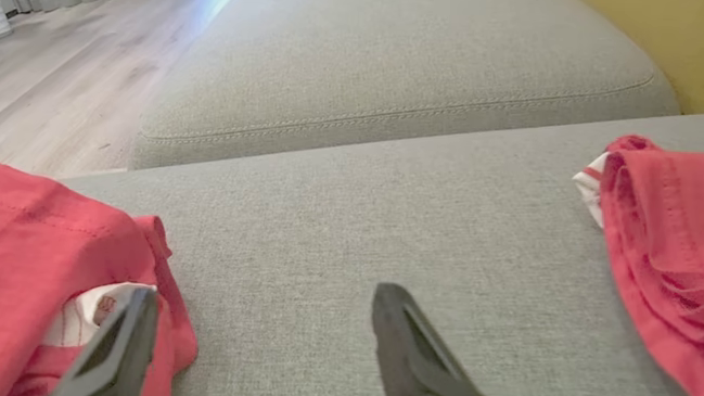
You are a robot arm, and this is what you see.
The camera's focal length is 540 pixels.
Operator: What depth does the camera see the surface at x=292, y=296 at? (Unit: centimeters)
Robot: Somewhere near 23.2 cm.
Operator: The surface at x=700, y=50: less than 31 cm from camera?
Robot: no
Operator: Could you figure out which of the surface at x=109, y=123 and the surface at x=498, y=293 is farther away?
Robot: It would be the surface at x=109, y=123.
Operator: What is the depth value of the surface at x=312, y=94? (Unit: centimeters)
Robot: The surface at x=312, y=94 sits about 55.5 cm away.
